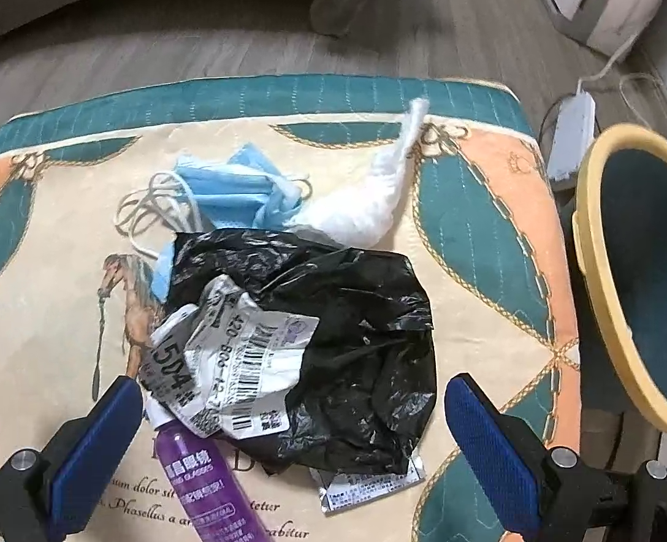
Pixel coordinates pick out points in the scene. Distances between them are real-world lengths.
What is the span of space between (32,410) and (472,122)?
1.208 ft

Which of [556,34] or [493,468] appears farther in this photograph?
[556,34]

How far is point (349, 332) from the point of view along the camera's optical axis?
0.556ft

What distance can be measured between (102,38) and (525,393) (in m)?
0.97

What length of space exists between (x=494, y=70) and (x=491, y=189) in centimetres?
54.3

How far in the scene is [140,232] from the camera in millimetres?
225

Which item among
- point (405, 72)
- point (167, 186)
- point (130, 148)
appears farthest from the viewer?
point (405, 72)

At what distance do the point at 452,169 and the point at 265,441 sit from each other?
0.650ft

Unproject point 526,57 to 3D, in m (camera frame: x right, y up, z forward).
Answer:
(0.425, 0.449, 0.635)

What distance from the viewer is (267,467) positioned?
0.18 m

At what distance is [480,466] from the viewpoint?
0.280 feet

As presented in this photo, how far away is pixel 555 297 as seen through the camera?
210 mm

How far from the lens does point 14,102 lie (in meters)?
0.57

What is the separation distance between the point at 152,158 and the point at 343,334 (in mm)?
185

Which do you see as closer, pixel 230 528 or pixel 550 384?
pixel 230 528

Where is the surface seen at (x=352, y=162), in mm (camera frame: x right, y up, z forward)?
(13, 70, 240)

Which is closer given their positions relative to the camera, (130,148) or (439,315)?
(439,315)

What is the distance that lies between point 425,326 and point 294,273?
2.57 inches

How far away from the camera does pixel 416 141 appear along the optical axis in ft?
0.79

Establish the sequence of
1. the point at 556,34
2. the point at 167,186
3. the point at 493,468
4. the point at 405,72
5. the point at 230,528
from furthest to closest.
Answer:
1. the point at 556,34
2. the point at 405,72
3. the point at 167,186
4. the point at 230,528
5. the point at 493,468

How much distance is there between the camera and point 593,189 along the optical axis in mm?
209

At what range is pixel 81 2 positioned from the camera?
2.264ft

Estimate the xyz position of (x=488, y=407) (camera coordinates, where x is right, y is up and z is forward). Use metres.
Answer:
(0.042, -0.036, 0.090)
